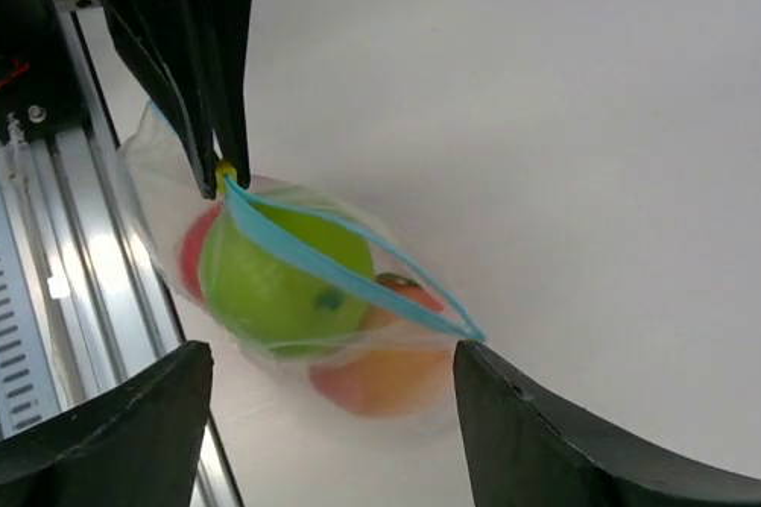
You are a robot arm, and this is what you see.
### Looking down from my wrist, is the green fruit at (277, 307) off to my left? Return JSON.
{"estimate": true}

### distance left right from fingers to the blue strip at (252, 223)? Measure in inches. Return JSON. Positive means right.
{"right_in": -1.2}

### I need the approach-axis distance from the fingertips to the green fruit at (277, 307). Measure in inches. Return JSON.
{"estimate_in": 2.2}

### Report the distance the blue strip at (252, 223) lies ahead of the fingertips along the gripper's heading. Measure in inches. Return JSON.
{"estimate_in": 2.8}

